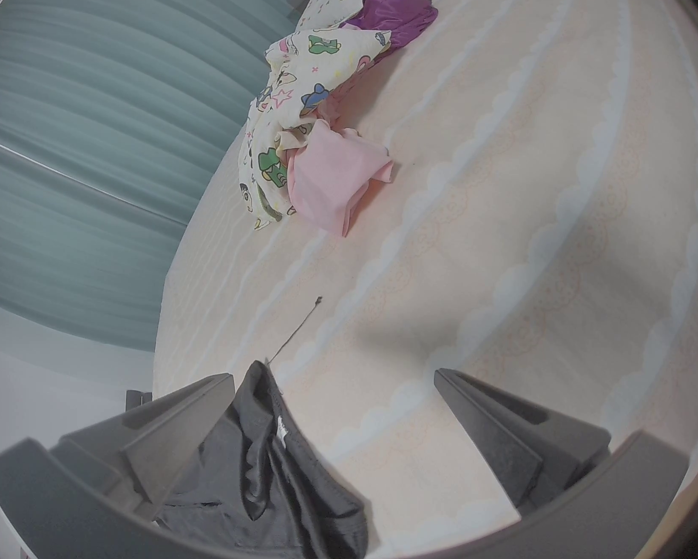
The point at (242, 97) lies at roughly 100 cm from the camera.
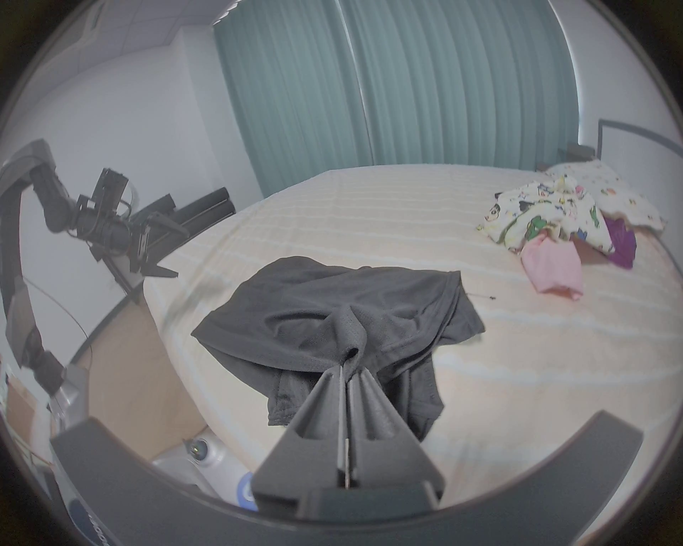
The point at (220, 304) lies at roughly 29 cm from the camera.
